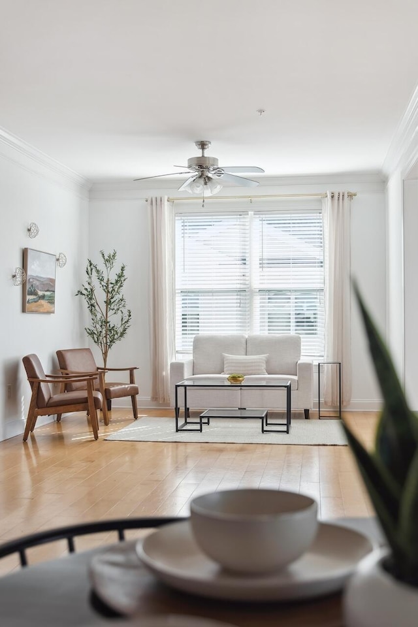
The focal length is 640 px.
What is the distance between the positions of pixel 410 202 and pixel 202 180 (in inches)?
85.5

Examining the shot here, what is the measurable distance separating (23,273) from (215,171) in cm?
229

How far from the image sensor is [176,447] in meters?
5.92

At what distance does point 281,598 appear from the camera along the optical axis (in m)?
0.75

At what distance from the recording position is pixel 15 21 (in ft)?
13.1

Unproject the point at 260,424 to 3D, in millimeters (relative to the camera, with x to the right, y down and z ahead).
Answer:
(586, 1250, 7242)

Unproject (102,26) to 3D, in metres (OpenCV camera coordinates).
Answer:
(-0.68, -1.83, 4.09)

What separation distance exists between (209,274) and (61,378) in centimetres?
274

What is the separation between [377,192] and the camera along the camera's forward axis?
326 inches

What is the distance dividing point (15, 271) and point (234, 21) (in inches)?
145

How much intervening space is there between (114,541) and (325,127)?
4557 millimetres

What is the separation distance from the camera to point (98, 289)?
28.6 feet

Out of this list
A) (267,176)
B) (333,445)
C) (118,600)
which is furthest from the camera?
(267,176)

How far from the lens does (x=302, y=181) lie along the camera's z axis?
27.8 feet

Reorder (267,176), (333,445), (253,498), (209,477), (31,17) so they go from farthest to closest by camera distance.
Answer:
(267,176), (333,445), (209,477), (31,17), (253,498)

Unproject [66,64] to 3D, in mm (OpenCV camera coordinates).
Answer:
(-1037, -1814, 4684)

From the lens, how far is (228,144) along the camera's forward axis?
6812 mm

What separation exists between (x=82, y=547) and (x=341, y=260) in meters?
5.84

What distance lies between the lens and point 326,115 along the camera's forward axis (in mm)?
5902

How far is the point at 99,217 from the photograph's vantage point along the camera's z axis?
8.84 meters

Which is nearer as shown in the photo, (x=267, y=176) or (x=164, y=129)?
(x=164, y=129)

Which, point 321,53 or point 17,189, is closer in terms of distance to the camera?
point 321,53
